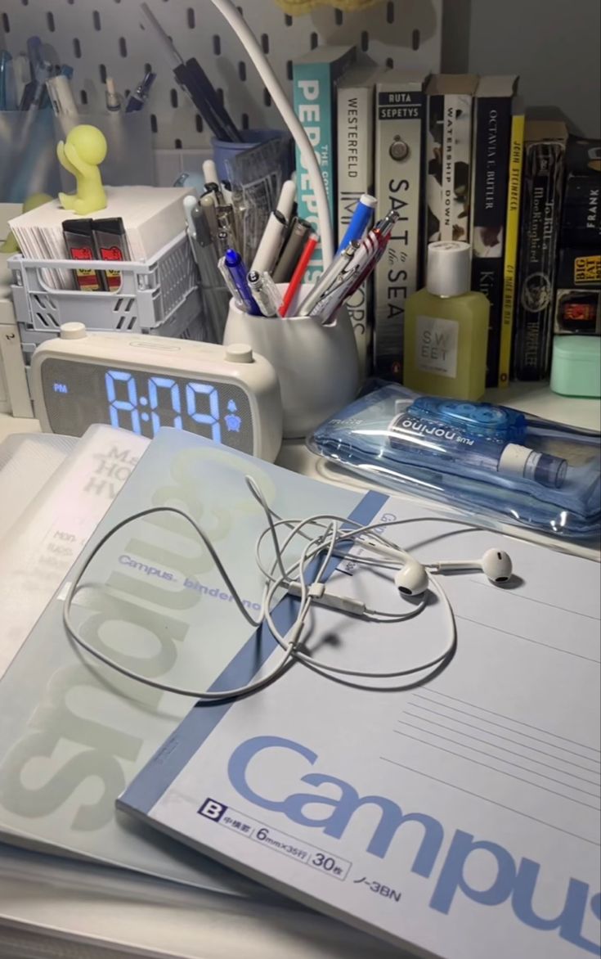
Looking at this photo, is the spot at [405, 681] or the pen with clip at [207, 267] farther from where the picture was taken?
the pen with clip at [207, 267]
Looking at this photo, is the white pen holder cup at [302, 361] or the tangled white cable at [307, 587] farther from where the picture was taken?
the white pen holder cup
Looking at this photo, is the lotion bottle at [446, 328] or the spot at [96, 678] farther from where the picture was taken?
the lotion bottle at [446, 328]
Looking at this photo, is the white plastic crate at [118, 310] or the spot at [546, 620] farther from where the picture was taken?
the white plastic crate at [118, 310]
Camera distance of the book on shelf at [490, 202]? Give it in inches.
34.9 inches
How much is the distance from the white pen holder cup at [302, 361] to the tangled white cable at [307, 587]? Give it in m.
0.183 meters
